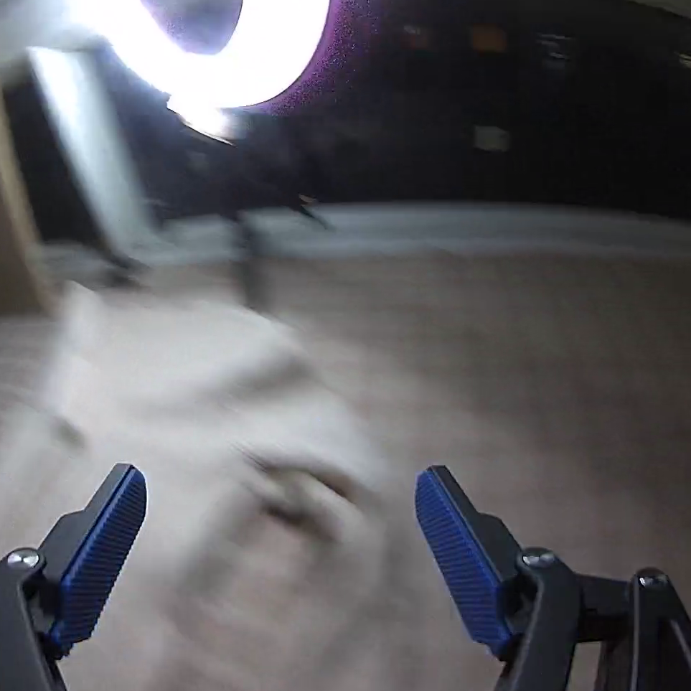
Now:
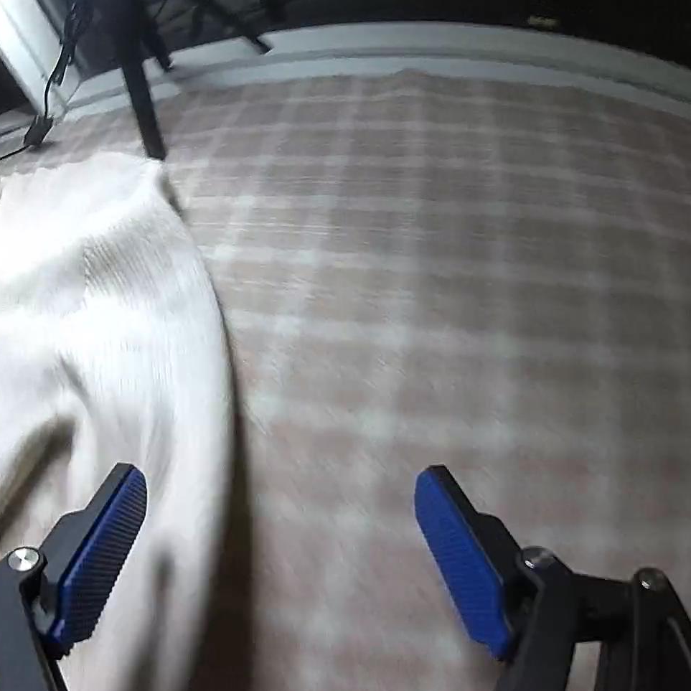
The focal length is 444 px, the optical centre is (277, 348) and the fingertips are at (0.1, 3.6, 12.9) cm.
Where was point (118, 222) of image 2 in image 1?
[263, 363]
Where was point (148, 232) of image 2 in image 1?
[288, 371]
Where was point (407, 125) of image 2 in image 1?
[447, 294]
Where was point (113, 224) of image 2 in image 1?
[260, 364]
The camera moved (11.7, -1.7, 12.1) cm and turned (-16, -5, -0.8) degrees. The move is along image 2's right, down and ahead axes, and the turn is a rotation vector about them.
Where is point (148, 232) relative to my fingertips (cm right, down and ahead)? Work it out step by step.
In image 1: (288, 371)
Lens distortion: small
Without the rotation = (288, 371) rotated by (16, 5, 0.8) degrees = (329, 245)
Parallax in x = 329 − 148 = 181 px
Pixels from centre = 329 − 277 = 52 px
Depth = (focal length × move right − pixels from centre × move ahead) ÷ parallax = (444 × 11.7 − 52 × 12.1) ÷ 181 = (5194.8 − 629.2) ÷ 181 = 4565.6 ÷ 181 = 25.2 cm
Right of the camera ≈ -7.7 cm
Down from the camera ≈ -7.0 cm
Offset = (right, down, depth) − fingertips = (-7.7, -7.0, 25.2) − (0.1, 3.6, 12.9) = (-7.8, -10.6, 12.3) cm
Between the fingers? no
